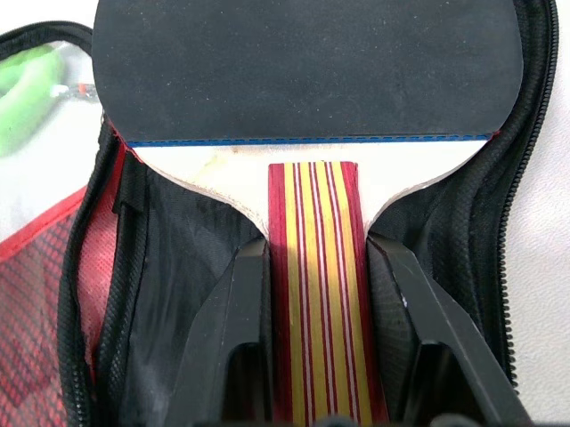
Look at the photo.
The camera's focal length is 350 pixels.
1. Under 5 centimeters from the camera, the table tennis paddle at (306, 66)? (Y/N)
N
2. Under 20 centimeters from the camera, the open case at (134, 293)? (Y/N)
Y
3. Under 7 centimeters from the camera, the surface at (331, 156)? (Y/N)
N
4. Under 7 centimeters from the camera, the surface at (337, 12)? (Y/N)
N
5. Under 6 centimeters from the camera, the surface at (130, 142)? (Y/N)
N
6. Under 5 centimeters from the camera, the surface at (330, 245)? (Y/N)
N
